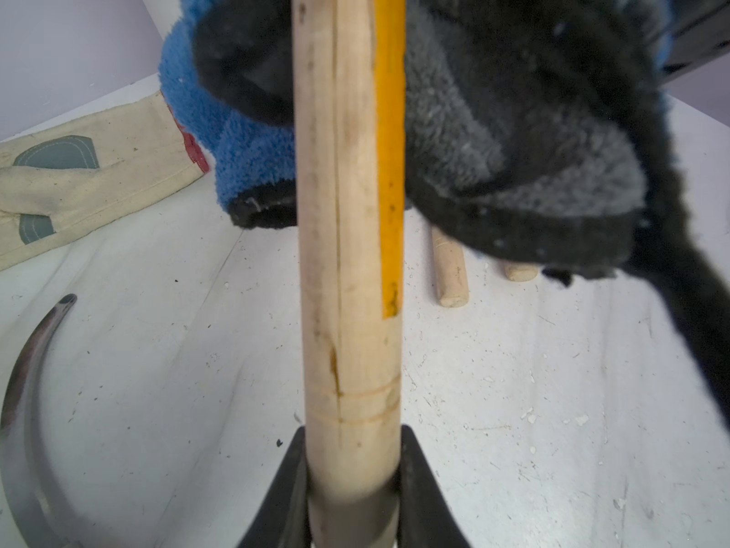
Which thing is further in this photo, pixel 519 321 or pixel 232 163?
pixel 519 321

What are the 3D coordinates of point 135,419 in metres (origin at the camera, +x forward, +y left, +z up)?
(0.207, 0.156, -0.092)

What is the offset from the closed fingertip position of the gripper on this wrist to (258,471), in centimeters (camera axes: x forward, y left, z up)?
(10.2, 6.7, -7.0)

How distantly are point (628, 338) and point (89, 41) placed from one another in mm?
578

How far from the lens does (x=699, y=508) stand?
0.675 feet

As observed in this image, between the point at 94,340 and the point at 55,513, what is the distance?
0.100 meters

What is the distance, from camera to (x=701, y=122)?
0.370 meters

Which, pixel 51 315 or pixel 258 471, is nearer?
pixel 258 471

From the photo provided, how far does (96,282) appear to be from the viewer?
24.5 cm

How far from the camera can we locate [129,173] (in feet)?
0.891

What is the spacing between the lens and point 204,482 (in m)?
0.194

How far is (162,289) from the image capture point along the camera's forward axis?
24.5cm

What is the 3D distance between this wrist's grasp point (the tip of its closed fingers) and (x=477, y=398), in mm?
157

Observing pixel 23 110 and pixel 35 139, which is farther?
pixel 23 110

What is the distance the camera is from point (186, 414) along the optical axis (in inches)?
8.26

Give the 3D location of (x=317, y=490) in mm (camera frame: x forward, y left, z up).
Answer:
(66, 10, -43)

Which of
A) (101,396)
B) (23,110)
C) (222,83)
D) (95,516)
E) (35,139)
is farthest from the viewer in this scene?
(23,110)

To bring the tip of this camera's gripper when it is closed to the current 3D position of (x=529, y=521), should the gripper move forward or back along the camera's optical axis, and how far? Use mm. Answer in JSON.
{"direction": "forward", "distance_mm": 101}

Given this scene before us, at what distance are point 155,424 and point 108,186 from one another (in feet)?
0.639

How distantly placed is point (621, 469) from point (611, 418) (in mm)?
30

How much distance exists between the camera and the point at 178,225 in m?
0.270

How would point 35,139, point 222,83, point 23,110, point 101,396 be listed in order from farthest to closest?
point 23,110 > point 35,139 > point 101,396 > point 222,83

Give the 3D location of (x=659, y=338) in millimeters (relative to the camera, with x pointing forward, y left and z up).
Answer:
(252, -236, -48)

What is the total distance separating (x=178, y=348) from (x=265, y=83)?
0.218m

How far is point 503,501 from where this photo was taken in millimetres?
201

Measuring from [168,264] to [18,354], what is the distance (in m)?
0.114

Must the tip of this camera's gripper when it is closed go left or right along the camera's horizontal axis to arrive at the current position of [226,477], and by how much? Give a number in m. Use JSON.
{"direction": "left", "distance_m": 0.087}
